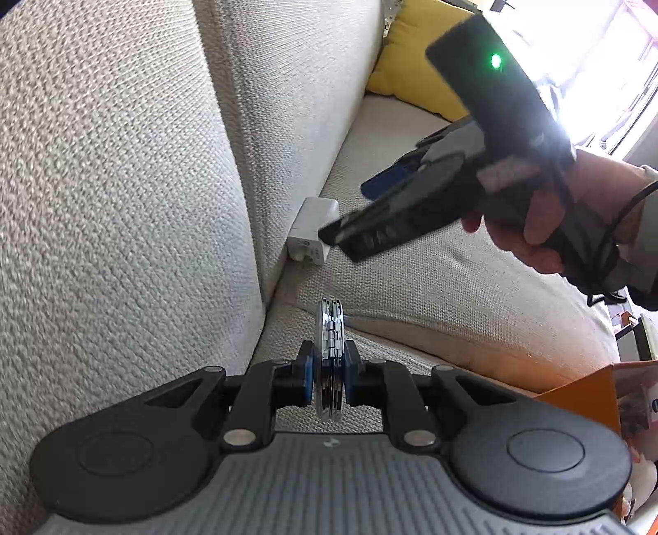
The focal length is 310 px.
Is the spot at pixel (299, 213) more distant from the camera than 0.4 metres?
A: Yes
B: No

B: No

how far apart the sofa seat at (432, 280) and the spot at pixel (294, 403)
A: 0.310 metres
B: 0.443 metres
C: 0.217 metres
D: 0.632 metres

C: 0.217 metres

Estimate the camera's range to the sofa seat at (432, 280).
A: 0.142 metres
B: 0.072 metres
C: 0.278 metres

C: 0.278 metres

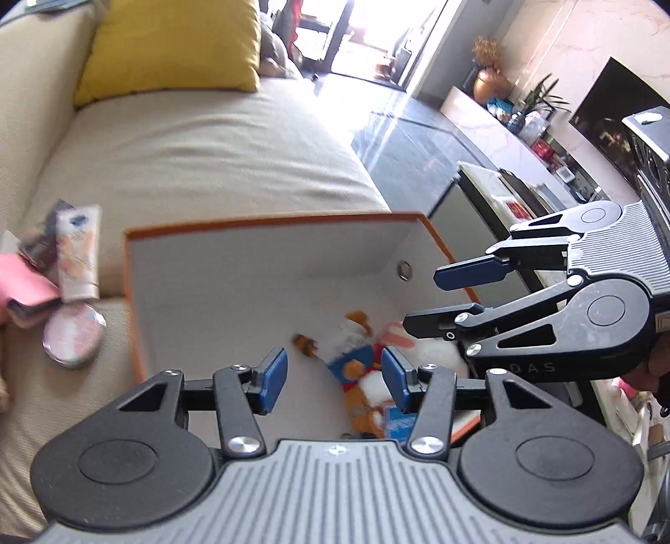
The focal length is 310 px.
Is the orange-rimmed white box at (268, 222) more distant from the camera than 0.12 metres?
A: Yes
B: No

A: Yes

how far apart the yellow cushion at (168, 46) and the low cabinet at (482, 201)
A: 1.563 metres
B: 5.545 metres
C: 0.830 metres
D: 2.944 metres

C: 0.830 metres

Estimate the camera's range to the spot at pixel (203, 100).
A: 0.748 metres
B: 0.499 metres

B: 0.499 metres

